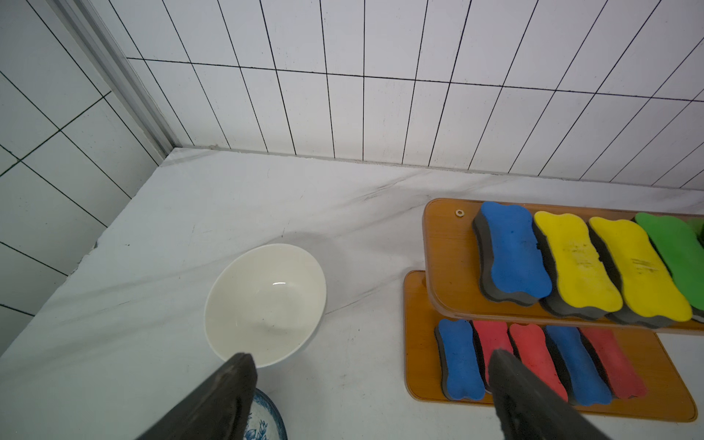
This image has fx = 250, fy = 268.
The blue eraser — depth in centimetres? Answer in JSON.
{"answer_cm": 16}
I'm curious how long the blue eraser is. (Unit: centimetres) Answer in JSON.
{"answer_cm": 7}
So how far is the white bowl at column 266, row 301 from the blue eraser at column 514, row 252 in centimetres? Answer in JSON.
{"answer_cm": 26}
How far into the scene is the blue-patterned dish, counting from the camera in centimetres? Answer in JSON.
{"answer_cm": 22}
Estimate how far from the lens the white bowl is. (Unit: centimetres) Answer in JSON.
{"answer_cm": 30}
